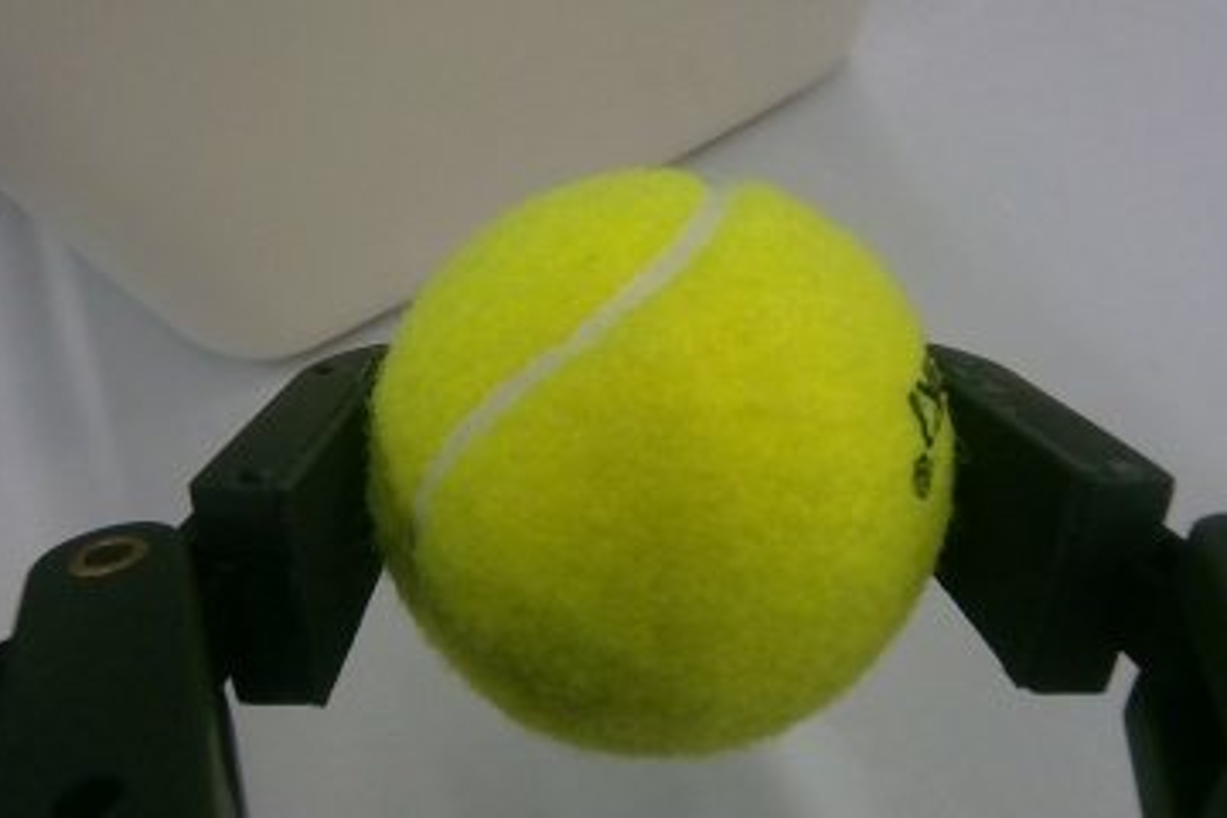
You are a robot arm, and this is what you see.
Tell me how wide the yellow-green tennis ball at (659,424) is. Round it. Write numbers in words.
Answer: six centimetres
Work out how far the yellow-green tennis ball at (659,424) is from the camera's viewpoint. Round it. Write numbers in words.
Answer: seven centimetres
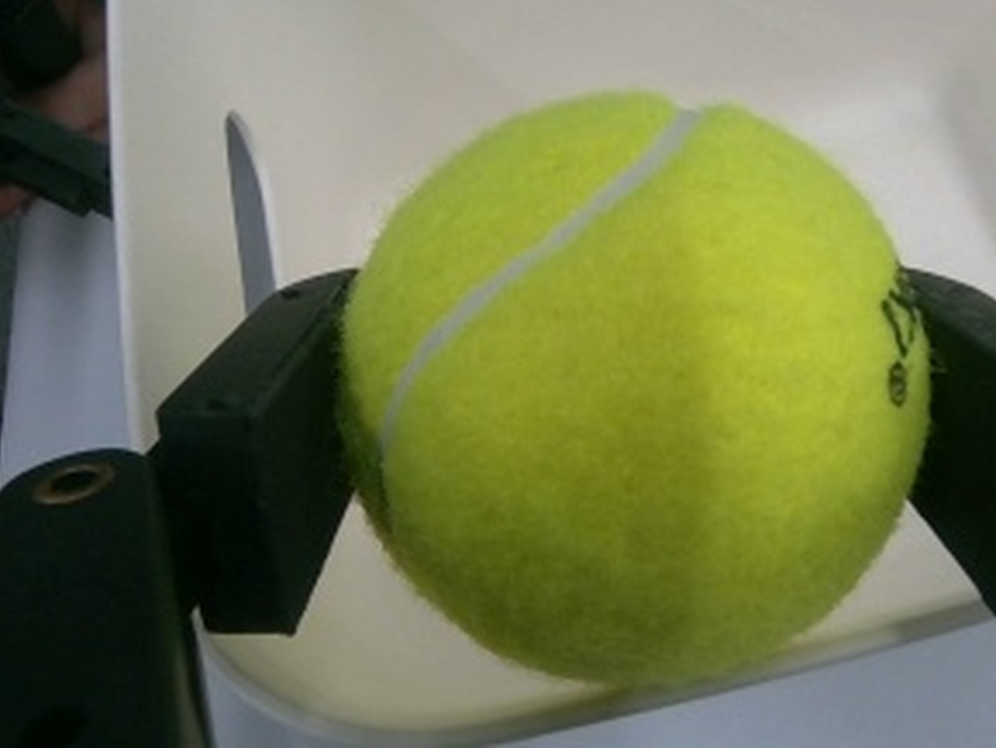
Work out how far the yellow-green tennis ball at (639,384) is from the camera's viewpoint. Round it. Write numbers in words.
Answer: seven centimetres
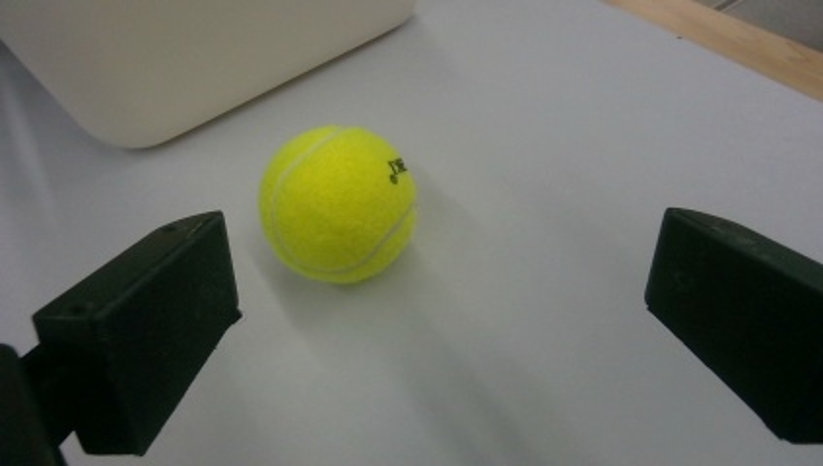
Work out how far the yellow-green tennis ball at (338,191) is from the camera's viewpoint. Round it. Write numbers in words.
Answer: fifteen centimetres
